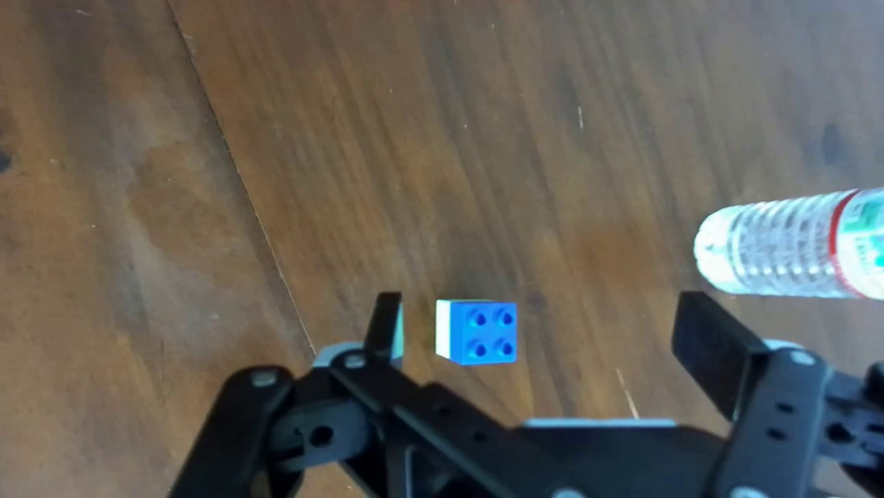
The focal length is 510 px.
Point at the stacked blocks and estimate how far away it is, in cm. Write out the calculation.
Position in the image: (482, 333)
Edges: (476, 299), (476, 365)
Size in pixels = 365 - 299 = 66 px
Real size ≈ 3.4 cm
Distance from the camera = focal length × real size / size in pixels = 510 × 3.4 / 66 = 26.3 cm
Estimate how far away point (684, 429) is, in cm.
9.6
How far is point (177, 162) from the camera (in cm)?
25.5
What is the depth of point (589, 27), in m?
0.348
